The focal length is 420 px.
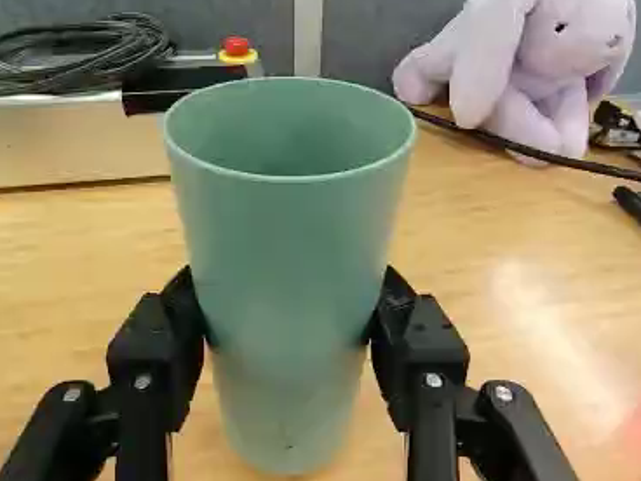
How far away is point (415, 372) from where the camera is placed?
0.133 m

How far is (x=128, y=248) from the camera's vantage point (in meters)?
0.358

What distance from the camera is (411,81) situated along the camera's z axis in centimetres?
60.2

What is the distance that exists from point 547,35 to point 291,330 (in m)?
0.443

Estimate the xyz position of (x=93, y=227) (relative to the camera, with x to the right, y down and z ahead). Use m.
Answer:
(-0.213, -0.012, 0.375)

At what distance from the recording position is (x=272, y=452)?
7.23 inches

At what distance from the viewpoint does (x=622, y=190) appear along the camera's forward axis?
44.3cm

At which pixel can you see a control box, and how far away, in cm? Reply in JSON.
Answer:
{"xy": [40, 138], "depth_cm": 37.0}

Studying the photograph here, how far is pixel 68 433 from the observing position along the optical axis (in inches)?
4.31

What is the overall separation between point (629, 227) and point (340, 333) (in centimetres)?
40.5

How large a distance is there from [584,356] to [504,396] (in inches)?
9.08

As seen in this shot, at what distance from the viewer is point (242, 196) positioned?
10.4cm

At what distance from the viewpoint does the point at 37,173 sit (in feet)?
1.293

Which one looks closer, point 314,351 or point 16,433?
point 314,351

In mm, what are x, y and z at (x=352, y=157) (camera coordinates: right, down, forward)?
(12, -31, 154)

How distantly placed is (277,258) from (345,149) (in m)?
0.060

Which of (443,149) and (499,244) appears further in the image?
(443,149)

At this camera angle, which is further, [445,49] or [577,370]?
[445,49]
